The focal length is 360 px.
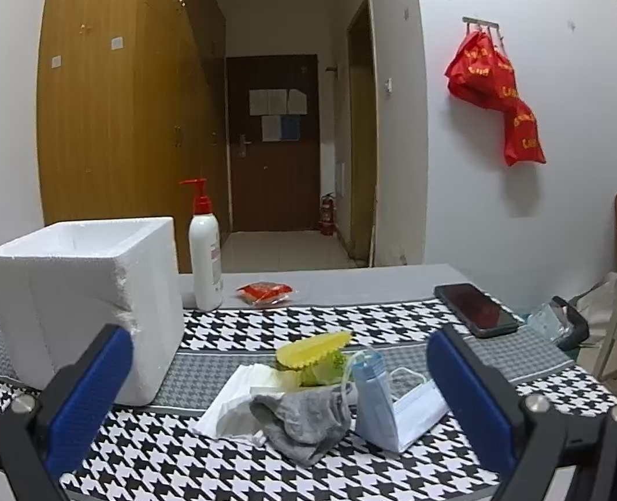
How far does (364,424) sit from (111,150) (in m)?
1.567

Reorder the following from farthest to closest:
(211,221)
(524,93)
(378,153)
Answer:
1. (378,153)
2. (524,93)
3. (211,221)

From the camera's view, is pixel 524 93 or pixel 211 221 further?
pixel 524 93

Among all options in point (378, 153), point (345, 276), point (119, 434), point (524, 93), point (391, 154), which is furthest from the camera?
point (378, 153)

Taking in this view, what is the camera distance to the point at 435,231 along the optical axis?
146.7 cm

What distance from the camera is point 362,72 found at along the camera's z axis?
2.626 metres

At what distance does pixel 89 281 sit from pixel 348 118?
9.657ft

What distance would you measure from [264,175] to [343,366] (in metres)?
3.772

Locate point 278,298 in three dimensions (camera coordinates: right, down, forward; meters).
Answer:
(-0.045, 0.074, 0.542)

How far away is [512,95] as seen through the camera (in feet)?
3.975

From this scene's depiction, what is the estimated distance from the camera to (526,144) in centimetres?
129.3

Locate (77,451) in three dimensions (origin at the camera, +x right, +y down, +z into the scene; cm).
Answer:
(-5.6, 5.2, 6.5)

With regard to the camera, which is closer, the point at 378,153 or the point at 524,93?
the point at 524,93

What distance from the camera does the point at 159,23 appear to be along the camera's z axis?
1503 millimetres

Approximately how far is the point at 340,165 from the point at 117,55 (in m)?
2.560

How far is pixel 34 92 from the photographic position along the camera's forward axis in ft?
4.047

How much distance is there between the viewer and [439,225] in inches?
57.51

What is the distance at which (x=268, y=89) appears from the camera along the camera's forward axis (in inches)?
144.26

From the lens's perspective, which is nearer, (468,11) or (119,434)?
(119,434)

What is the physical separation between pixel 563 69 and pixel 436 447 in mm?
1905

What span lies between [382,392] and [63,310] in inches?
11.16

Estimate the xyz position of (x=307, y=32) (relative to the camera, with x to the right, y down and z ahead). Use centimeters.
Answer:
(2.7, -247.3, 348.1)

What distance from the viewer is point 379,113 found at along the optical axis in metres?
2.052
